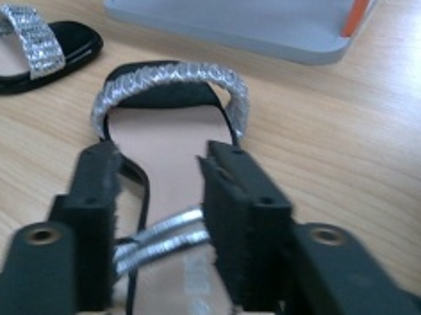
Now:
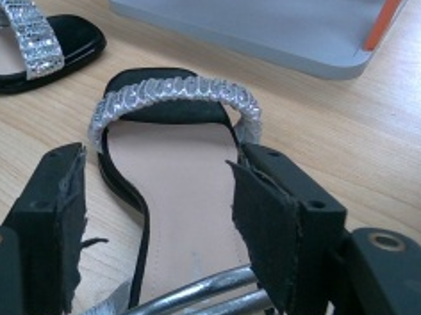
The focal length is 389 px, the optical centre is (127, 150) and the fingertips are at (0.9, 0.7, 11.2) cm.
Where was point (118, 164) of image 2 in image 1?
[119, 146]
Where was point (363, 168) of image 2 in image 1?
[345, 138]
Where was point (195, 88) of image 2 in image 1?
[186, 70]
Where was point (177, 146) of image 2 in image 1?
[173, 127]
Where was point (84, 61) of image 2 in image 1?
[83, 61]
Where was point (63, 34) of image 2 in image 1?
[62, 37]
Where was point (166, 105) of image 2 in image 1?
[161, 90]
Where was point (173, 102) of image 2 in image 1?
[167, 85]
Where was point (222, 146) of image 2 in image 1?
[213, 125]
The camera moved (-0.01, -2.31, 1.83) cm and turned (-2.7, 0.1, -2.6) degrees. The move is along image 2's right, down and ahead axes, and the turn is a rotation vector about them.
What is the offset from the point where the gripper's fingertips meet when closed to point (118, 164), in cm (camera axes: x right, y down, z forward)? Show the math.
Match in image 1: (119, 146)
Lens distortion: small
Corrected for the turn = (119, 146) rotated by (2.7, -0.1, 2.6) degrees = (119, 127)
Disparity in y = 127 − 164 = -37 px
Pixels from centre = 127 − 150 = -23 px
Depth = (focal length × move down − pixels from centre × move ahead) ÷ disparity = (389 × (-2.31) − (-23) × 1.83) ÷ (-37) = (-898.59 − (-42.09)) ÷ (-37) = -856.5 ÷ (-37) = 23.1 cm
Right of the camera = (x − centre x) × depth ÷ focal length = (118 − 127) × 23.1 ÷ 389 = -0.5 cm
Down from the camera = (y − centre y) × depth ÷ focal length = (164 − 150) × 23.1 ÷ 389 = 0.8 cm
From the fingertips = (right, down, depth) − fingertips = (-0.5, 0.8, 23.1) − (0.9, 0.7, 11.2) = (-1.4, 0.1, 11.9) cm
Between the fingers? no
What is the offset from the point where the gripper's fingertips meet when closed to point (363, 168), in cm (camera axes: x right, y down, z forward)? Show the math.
Match in image 1: (345, 138)
Lens distortion: small
Corrected for the turn = (345, 138) rotated by (2.7, -0.1, 2.6) degrees = (345, 130)
Disparity in y = 130 − 168 = -38 px
Pixels from centre = 130 − 150 = -20 px
Depth = (focal length × move down − pixels from centre × move ahead) ÷ disparity = (389 × (-2.31) − (-20) × 1.83) ÷ (-38) = (-898.59 − (-36.6)) ÷ (-38) = -861.99 ÷ (-38) = 22.7 cm
Right of the camera = (x − centre x) × depth ÷ focal length = (363 − 127) × 22.7 ÷ 389 = 13.8 cm
Down from the camera = (y − centre y) × depth ÷ focal length = (168 − 150) × 22.7 ÷ 389 = 1.1 cm
From the fingertips = (right, down, depth) − fingertips = (13.8, 1.1, 22.7) − (0.9, 0.7, 11.2) = (12.9, 0.4, 11.5) cm
Between the fingers? no
